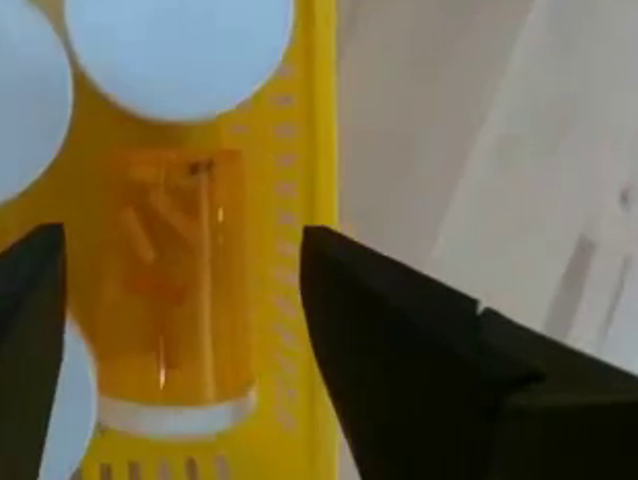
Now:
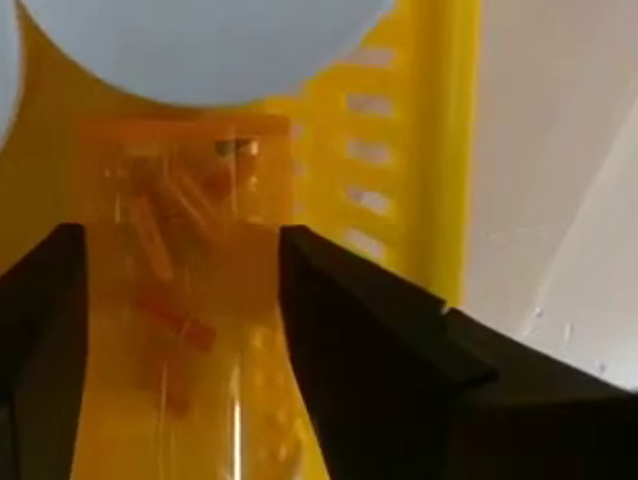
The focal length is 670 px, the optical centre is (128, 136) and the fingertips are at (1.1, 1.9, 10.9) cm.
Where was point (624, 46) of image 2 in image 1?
[463, 104]
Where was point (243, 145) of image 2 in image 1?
[210, 167]
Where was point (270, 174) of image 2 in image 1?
[228, 188]
